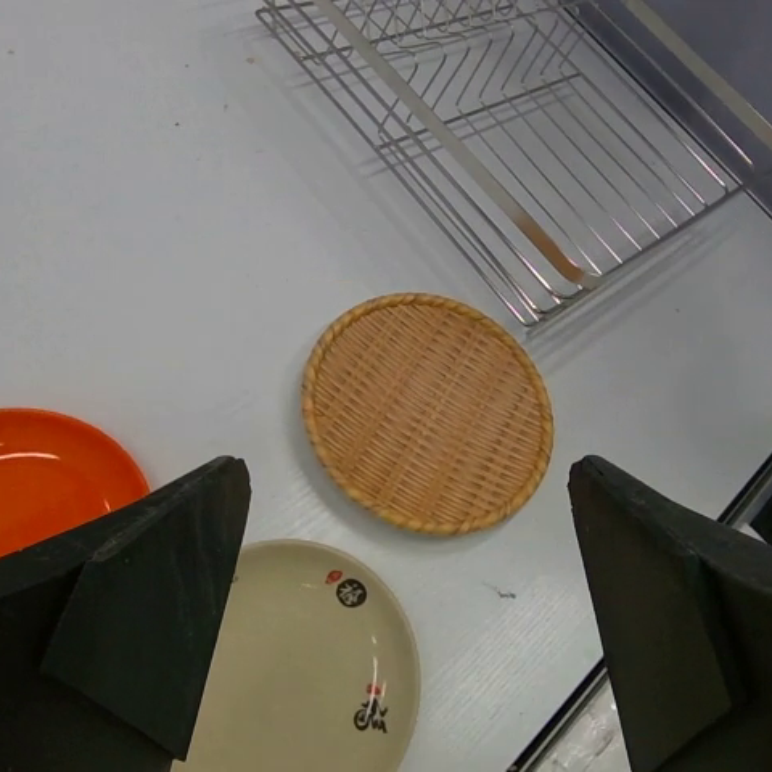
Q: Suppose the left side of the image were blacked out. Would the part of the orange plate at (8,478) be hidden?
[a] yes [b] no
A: a
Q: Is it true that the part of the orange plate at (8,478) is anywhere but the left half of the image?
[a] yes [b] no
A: b
